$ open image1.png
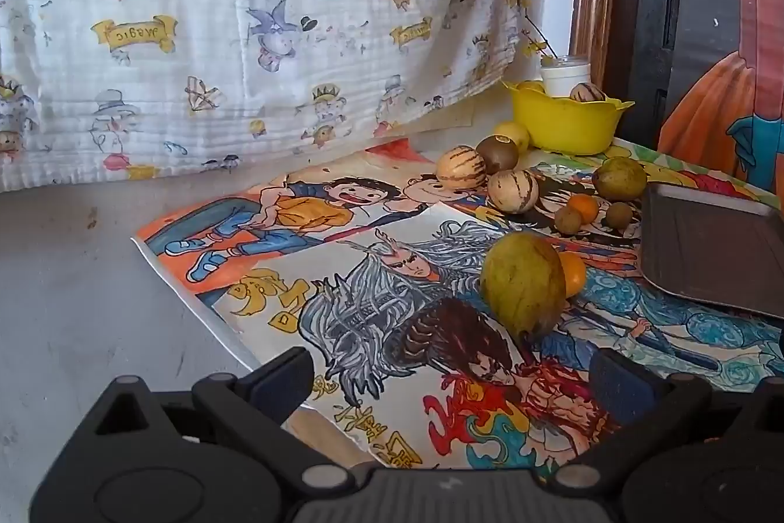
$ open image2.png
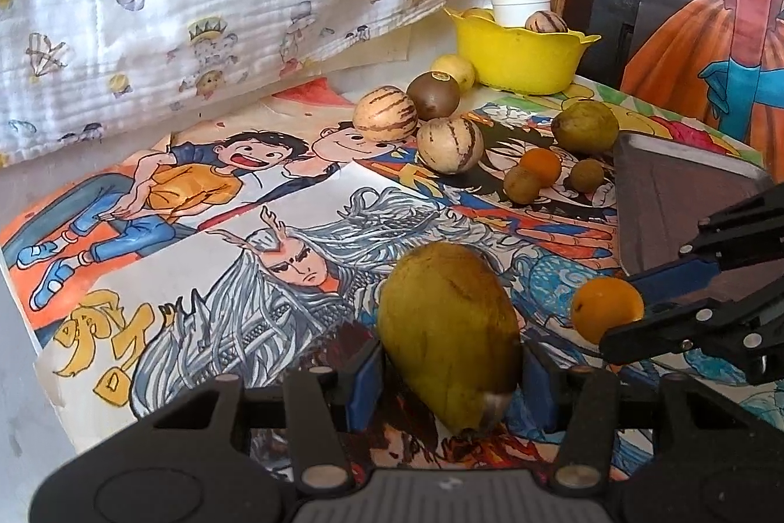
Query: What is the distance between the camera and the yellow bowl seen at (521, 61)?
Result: 50.4 centimetres
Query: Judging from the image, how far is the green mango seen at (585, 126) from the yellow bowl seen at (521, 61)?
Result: 17.5 centimetres
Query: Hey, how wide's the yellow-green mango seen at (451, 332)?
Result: 4.6 centimetres
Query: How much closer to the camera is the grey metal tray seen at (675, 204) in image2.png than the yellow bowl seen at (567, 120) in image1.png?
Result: 26.7 centimetres
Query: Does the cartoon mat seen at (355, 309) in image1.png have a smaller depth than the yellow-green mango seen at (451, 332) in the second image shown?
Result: No
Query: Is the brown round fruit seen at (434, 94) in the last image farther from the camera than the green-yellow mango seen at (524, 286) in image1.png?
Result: Yes
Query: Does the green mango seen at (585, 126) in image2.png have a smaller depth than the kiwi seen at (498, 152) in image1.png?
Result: Yes
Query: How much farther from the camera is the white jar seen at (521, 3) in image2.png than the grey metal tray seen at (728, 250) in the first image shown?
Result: 9.7 centimetres
